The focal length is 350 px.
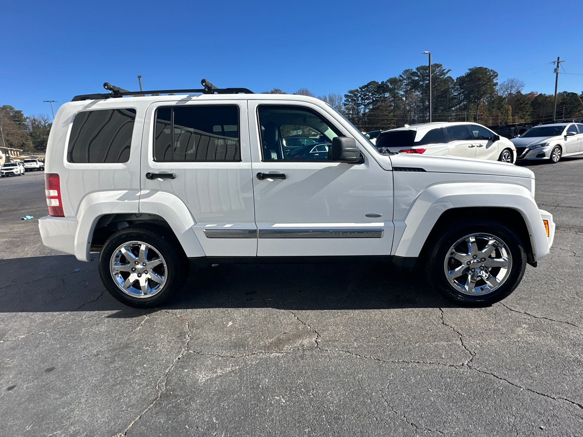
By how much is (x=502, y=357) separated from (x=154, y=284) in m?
3.14

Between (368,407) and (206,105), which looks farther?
(206,105)

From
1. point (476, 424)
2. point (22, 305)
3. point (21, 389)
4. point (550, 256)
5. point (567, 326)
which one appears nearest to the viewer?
point (476, 424)

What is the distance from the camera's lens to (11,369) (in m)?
2.71

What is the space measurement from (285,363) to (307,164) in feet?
5.66

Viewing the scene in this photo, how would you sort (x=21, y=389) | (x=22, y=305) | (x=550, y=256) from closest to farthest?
(x=21, y=389) → (x=22, y=305) → (x=550, y=256)

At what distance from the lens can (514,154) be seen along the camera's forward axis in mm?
12750

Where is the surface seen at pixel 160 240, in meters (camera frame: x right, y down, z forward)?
(-1.28, 0.21, 3.41)

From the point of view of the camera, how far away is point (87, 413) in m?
2.20

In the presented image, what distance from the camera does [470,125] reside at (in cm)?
1116

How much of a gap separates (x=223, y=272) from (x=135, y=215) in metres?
1.47

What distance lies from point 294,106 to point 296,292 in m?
1.96

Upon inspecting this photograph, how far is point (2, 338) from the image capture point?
317 cm

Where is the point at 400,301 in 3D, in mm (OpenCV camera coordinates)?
(1110, 850, 3561)

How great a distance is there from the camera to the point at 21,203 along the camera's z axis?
1300 cm

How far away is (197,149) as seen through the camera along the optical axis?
3.35m

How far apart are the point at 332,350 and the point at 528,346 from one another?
5.01 feet

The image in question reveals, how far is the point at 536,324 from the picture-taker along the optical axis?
119 inches

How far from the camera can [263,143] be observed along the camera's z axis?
131 inches

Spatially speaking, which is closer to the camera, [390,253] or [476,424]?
[476,424]

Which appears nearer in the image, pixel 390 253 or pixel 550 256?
pixel 390 253

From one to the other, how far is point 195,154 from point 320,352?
6.93 feet

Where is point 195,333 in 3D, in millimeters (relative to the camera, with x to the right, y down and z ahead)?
(-855, 1020, 3105)
